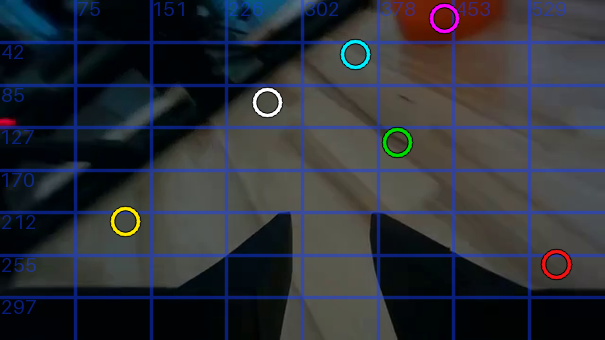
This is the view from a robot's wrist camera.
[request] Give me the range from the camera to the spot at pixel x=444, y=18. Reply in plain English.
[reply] I'd estimate 0.303 m.
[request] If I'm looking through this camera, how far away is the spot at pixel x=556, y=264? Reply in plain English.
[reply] It's about 0.176 m away.
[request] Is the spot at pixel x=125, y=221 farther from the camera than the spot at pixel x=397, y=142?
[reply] yes
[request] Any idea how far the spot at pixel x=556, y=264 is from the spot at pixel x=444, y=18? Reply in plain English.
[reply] 0.243 m or so.
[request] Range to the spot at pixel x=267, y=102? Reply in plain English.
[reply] Its depth is about 0.405 m.
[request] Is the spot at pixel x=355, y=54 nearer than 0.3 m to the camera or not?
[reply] no
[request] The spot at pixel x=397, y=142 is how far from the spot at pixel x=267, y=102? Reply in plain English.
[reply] I get 0.195 m.
